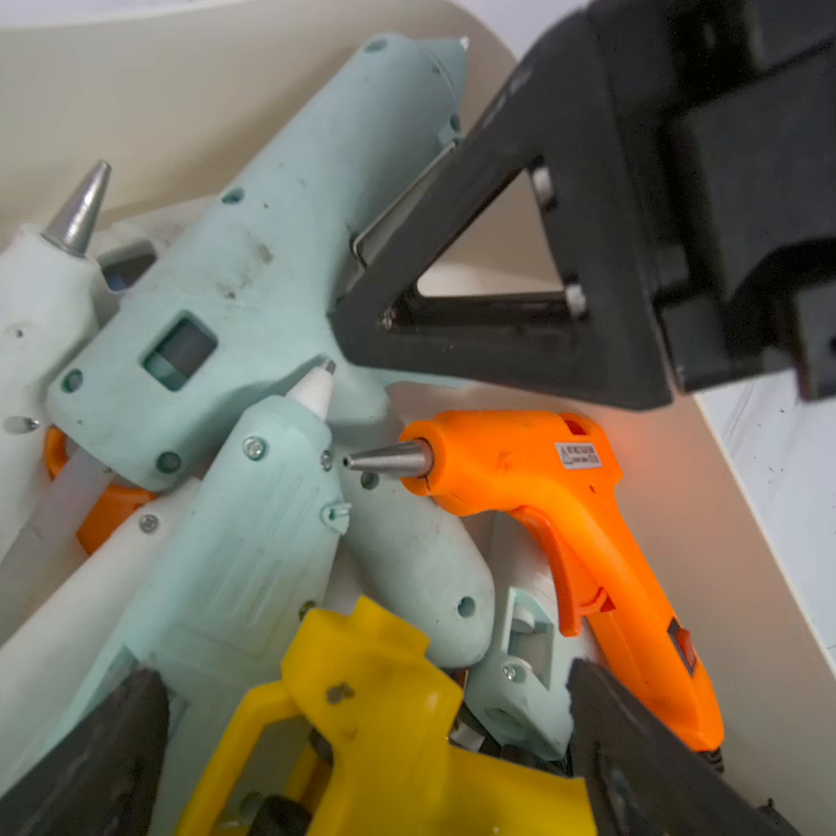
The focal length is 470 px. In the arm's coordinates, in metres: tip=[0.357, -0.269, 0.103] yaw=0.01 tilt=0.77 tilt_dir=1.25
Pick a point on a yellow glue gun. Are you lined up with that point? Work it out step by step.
Yellow glue gun: at (388, 767)
Going straight down, the gripper lands at: (356, 685)
Offset right in the image ~ 0.000 m
Offset up in the image ~ -0.008 m
Image right, in the arm's axes = (cos(yaw), sin(yaw)) = (cos(0.01), sin(0.01)) = (1.000, 0.010)
Image up, in the arm's axes = (-sin(yaw), cos(yaw)) = (-0.010, 1.000)
Move = offset right * image right + offset up * image up = 0.000 * (1.000, 0.010) + (-0.008) * (-0.010, 1.000) = (0.000, -0.008) m
Target = tip + move = (0.357, -0.269) + (0.000, -0.008) = (0.357, -0.277) m
Length of the move = sqrt(0.000**2 + (-0.008)**2) = 0.008 m
Lined up (within 0.02 m)? 0.008 < 0.02, so yes
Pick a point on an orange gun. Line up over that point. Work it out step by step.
Orange gun: at (533, 470)
Going straight down, the gripper lands at: (356, 685)
Offset right in the image ~ 0.055 m
Offset up in the image ~ 0.045 m
Image right, in the arm's axes = (cos(yaw), sin(yaw)) = (cos(0.01), sin(0.01)) = (1.000, 0.010)
Image up, in the arm's axes = (-sin(yaw), cos(yaw)) = (-0.010, 1.000)
Move = offset right * image right + offset up * image up = 0.055 * (1.000, 0.010) + 0.045 * (-0.010, 1.000) = (0.055, 0.046) m
Target = tip + move = (0.357, -0.269) + (0.055, 0.046) = (0.412, -0.223) m
Length of the move = sqrt(0.055**2 + 0.046**2) = 0.072 m
Lined up already (within 0.02 m)? 0.072 >= 0.02, so no
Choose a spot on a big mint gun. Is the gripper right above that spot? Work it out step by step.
Big mint gun: at (244, 290)
Going straight down, the gripper lands at: (356, 685)
Offset right in the image ~ -0.026 m
Offset up in the image ~ 0.084 m
Image right, in the arm's axes = (cos(yaw), sin(yaw)) = (cos(0.01), sin(0.01)) = (1.000, 0.010)
Image up, in the arm's axes = (-sin(yaw), cos(yaw)) = (-0.010, 1.000)
Move = offset right * image right + offset up * image up = -0.026 * (1.000, 0.010) + 0.084 * (-0.010, 1.000) = (-0.027, 0.084) m
Target = tip + move = (0.357, -0.269) + (-0.027, 0.084) = (0.330, -0.185) m
Length of the move = sqrt((-0.027)**2 + 0.084**2) = 0.088 m
Lined up (within 0.02 m)? 0.088 >= 0.02, so no
